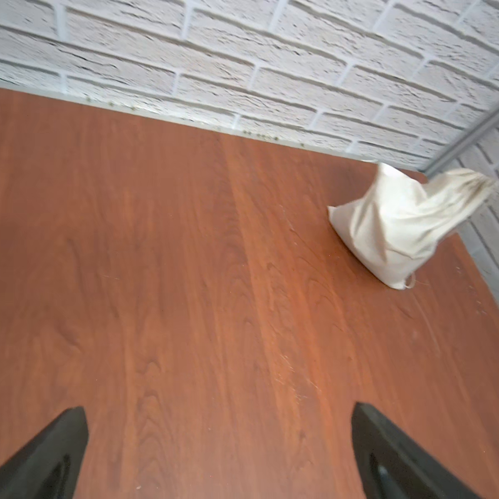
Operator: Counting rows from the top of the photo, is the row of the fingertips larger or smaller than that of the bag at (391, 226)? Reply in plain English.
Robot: The row number is larger for the fingertips.
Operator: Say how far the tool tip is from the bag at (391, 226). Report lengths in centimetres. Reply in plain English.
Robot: Around 41.6 cm to the bag.
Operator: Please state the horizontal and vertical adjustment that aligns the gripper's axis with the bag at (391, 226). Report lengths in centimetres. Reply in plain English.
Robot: You'd move 25.3 cm to the right and 5.9 cm down.
